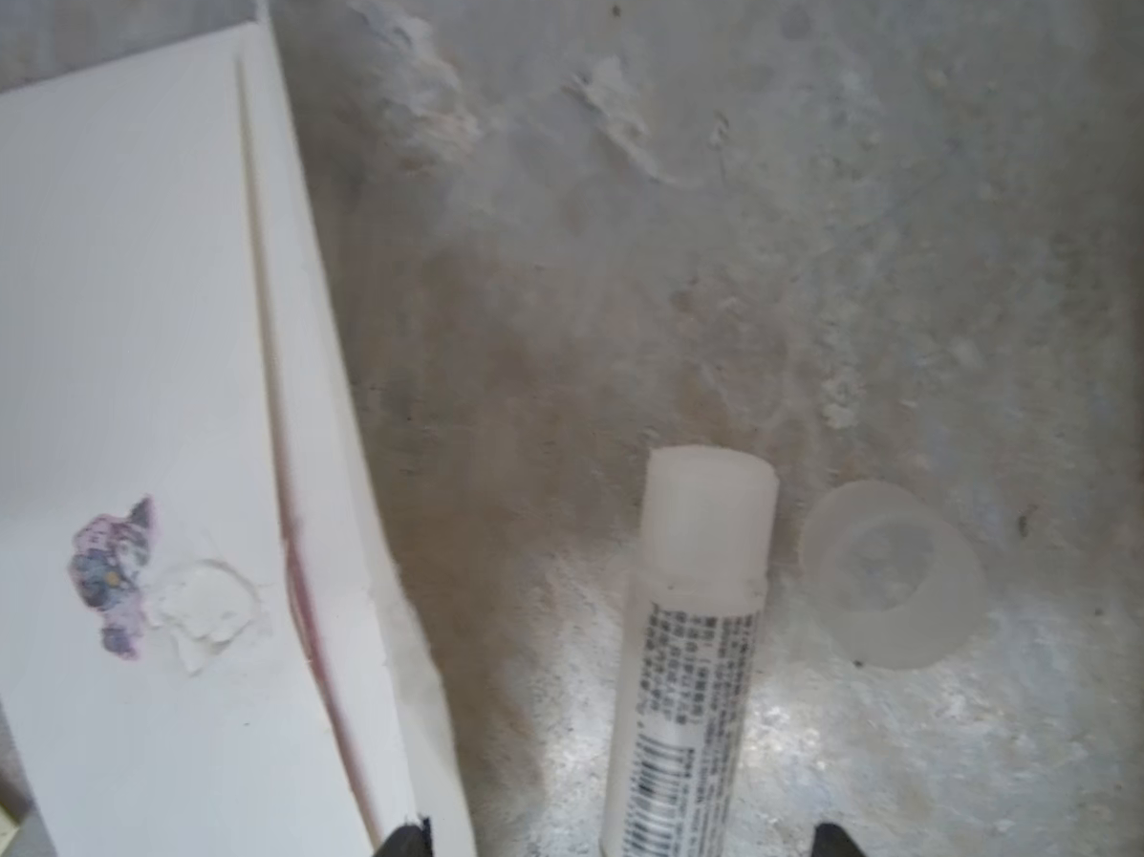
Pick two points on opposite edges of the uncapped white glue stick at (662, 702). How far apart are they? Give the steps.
Physical size: about 2.4 cm
Opposite edges: (617, 695), (744, 715)
Size in pixels = sqrt((744 - 617)^2 + (715 - 695)^2) = 129 px
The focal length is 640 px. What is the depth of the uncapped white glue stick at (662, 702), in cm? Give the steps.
Distance = focal length * physical size / size in pixels = 640 * 2.4 / 129 = 11.9 cm
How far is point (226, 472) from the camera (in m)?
0.148
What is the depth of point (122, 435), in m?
0.151
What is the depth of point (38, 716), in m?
0.173
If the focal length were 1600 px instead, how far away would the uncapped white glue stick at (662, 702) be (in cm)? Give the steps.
Distance = focal length * physical size / size in pixels = 1600 * 2.4 / 129 = 29.8 cm
